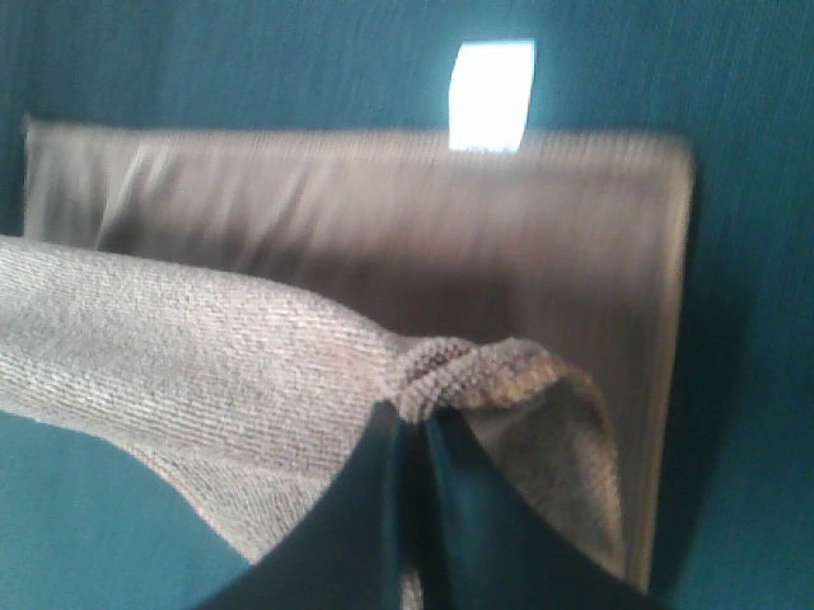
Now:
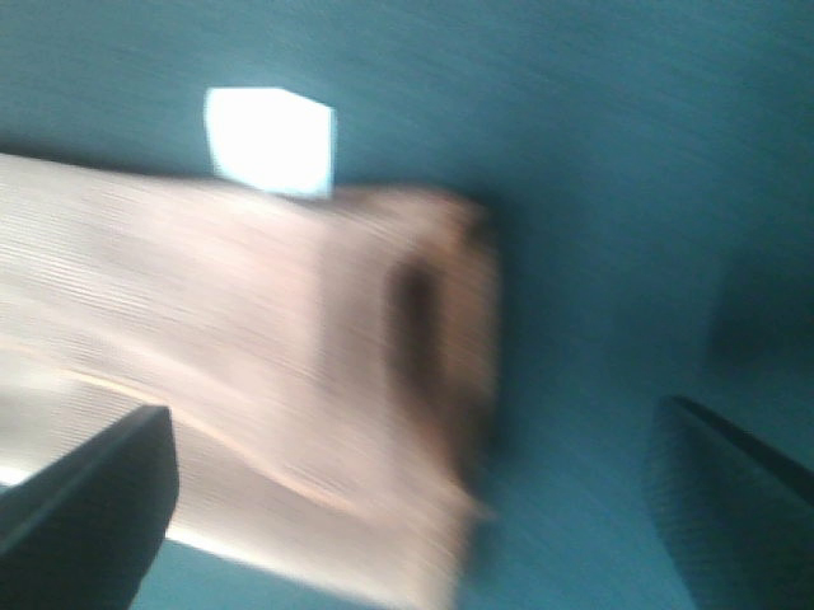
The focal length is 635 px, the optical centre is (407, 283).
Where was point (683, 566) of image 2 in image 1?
on the gripper
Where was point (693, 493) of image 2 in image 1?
on the gripper
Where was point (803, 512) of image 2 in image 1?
on the gripper
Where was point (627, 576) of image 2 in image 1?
out of view
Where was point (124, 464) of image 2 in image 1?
on the gripper
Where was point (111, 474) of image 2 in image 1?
on the gripper
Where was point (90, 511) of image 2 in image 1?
on the gripper
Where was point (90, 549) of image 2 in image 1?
on the gripper
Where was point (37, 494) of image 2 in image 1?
on the gripper
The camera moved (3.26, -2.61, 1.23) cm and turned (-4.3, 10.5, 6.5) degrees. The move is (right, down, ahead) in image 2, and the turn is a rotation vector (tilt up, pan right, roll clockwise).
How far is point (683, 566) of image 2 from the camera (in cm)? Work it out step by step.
Same point in image 1: it moves with the camera, so can't triangulate
Estimated depth ≈ 10.8 cm
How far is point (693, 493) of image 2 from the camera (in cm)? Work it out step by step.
Same point in image 1: it moves with the camera, so can't triangulate
Estimated depth ≈ 10.3 cm
